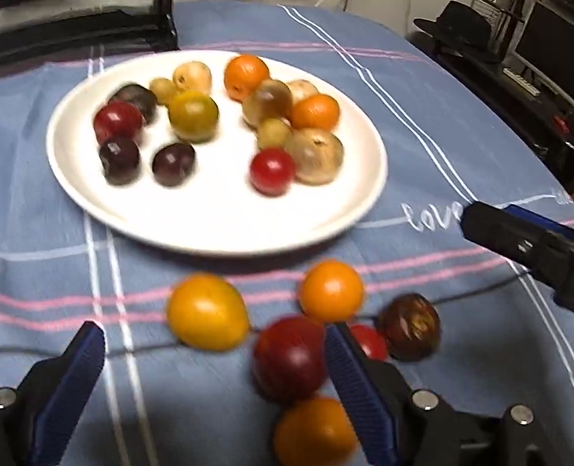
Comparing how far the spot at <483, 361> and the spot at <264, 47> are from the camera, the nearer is the spot at <483, 361>.
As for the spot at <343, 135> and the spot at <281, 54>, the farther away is the spot at <281, 54>.
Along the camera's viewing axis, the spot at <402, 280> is 0.240 m out.
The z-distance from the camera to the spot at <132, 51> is 0.379 m.
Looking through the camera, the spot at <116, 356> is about 0.164 m away.
